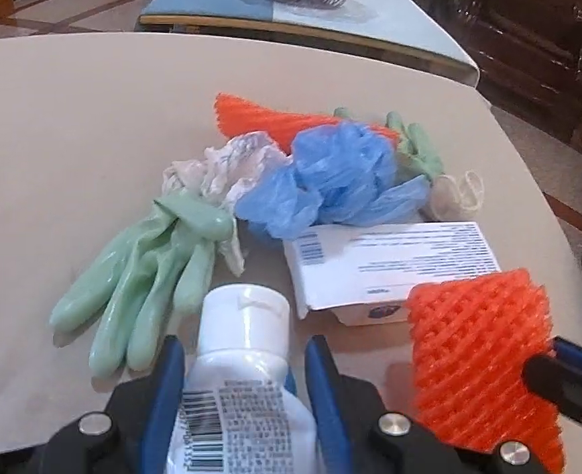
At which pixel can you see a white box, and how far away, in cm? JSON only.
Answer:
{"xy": [397, 258], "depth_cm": 22.6}

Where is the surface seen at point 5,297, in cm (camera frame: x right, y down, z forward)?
(-16.6, 3.5, 19.8)

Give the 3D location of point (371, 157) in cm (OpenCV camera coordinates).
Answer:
(4.4, -4.3, 21.7)

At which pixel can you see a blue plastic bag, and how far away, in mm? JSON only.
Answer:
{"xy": [329, 178], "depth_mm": 204}

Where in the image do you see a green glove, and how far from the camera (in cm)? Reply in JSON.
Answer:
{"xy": [143, 278], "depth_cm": 20.3}

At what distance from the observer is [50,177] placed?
10.69 inches

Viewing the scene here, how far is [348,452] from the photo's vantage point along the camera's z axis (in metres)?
0.072

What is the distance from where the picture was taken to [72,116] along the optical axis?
330 millimetres

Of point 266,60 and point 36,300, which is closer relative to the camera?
point 36,300

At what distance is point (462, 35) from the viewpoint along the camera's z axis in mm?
1697

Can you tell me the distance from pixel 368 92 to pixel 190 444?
416mm

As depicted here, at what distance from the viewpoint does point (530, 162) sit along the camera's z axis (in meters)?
1.461

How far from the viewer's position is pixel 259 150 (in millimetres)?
248

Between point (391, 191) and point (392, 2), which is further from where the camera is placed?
point (392, 2)

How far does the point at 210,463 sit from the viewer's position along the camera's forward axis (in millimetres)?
91

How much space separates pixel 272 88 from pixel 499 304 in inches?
12.71

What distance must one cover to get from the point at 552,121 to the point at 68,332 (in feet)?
7.230

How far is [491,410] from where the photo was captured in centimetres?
14.4

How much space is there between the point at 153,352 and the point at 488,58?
2.052 m
